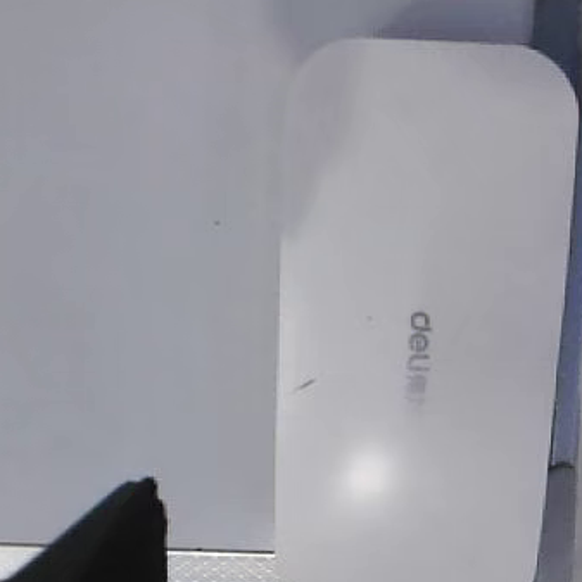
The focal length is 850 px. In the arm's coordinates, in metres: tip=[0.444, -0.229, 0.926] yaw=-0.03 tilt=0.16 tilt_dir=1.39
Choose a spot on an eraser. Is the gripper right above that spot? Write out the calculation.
Eraser: pixel (422, 325)
Where the gripper would land: (366, 393)
Error right in the picture ≈ 0.012 m
Error up in the picture ≈ 0.014 m
Picture right, in the arm's axes = (cos(yaw), sin(yaw)) = (cos(-0.03), sin(-0.03)) = (1.000, -0.030)
Picture up, in the arm's axes = (-sin(yaw), cos(yaw)) = (0.030, 1.000)
Move = error right × picture right + error up × picture up = 0.012 × (1.000, -0.030) + 0.014 × (0.030, 1.000) = (0.012, 0.014) m
Goal = tip + move = (0.444, -0.229) + (0.012, 0.014) = (0.456, -0.215) m
Length of the move = √(0.012² + 0.014²) = 0.018 m
Lined up (within 0.02 m)? 0.018 < 0.02, so yes
